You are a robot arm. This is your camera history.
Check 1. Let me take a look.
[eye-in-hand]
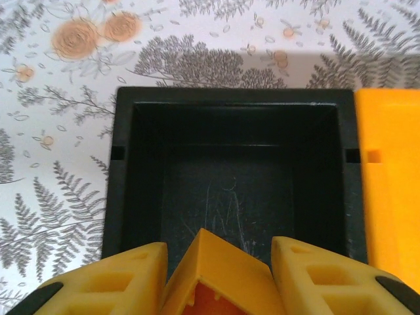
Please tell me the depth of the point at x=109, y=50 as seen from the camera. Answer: About 8.7 inches from the camera.
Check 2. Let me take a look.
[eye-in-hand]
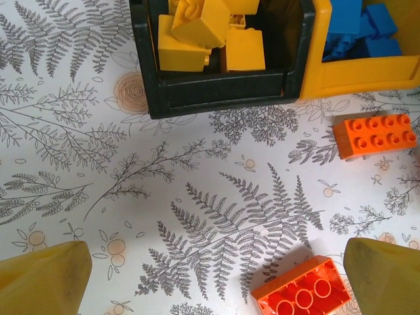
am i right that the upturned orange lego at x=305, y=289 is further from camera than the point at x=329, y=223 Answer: No
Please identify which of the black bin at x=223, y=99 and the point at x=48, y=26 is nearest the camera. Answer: The black bin at x=223, y=99 sits closer.
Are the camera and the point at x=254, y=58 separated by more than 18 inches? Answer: No
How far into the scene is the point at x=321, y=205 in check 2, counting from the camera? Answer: 8.7 inches or so.
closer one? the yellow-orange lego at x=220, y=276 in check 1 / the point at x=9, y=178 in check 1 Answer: Should be the yellow-orange lego at x=220, y=276 in check 1.
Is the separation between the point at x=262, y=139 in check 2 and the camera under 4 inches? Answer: No
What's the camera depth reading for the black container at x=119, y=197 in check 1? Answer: It's roughly 4.7 inches from the lens.
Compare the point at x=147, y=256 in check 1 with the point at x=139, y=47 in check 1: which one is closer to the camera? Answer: The point at x=147, y=256 in check 1 is in front.
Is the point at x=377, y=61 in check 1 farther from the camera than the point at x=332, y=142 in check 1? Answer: Yes
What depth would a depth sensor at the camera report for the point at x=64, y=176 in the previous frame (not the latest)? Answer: It's about 7.9 inches away.
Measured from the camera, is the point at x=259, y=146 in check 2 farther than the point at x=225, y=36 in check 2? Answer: Yes
